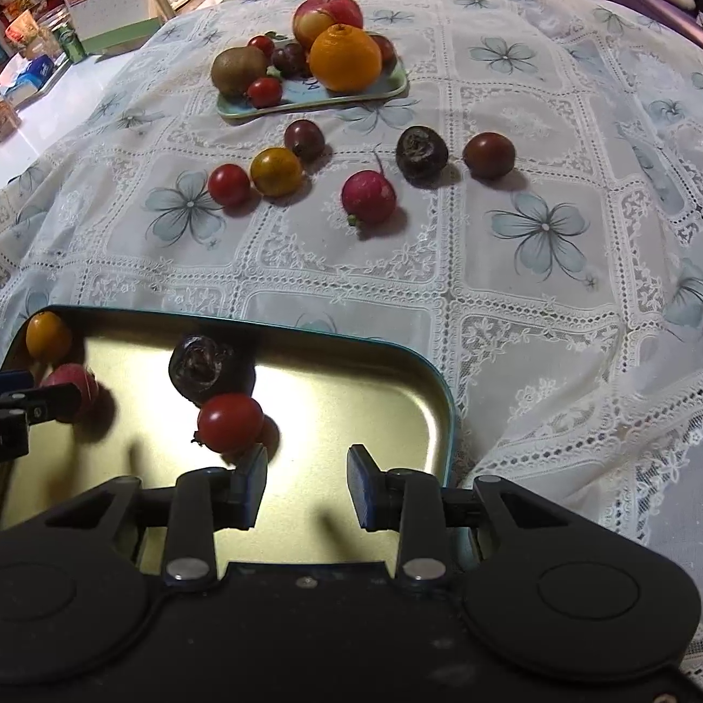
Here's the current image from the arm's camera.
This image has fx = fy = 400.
**Question:** Which direction word would mislead someone about where the radish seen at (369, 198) is relative to the red tomato seen at (231, 420), left or right?
**Answer:** left

**Question:** Viewing this photo the right way up, on which side of the red tomato seen at (231, 420) does the radish appear: right or left?
**Answer:** right

